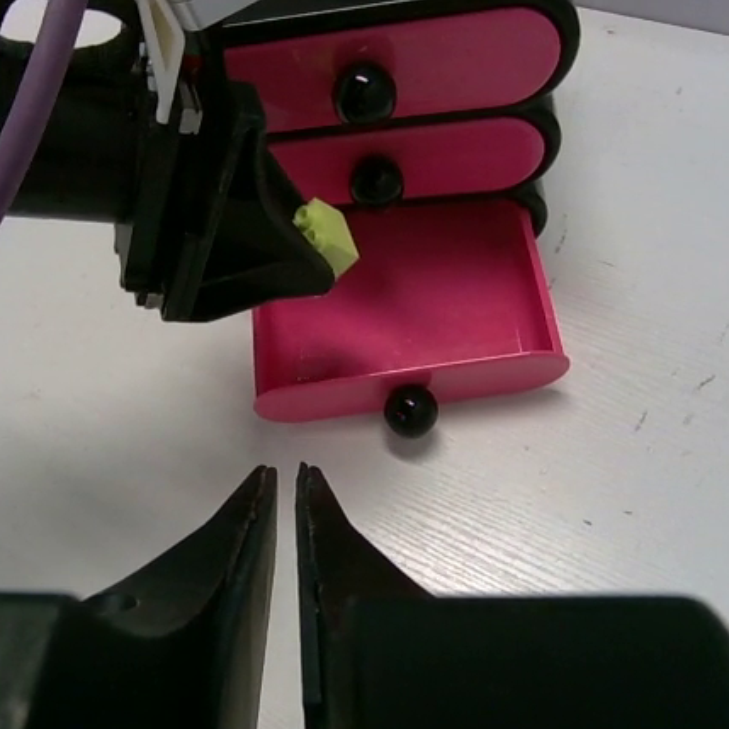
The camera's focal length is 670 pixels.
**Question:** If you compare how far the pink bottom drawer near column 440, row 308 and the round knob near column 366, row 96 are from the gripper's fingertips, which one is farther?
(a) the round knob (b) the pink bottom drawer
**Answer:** b

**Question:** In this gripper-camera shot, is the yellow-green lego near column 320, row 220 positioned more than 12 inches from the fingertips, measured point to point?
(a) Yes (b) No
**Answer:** b

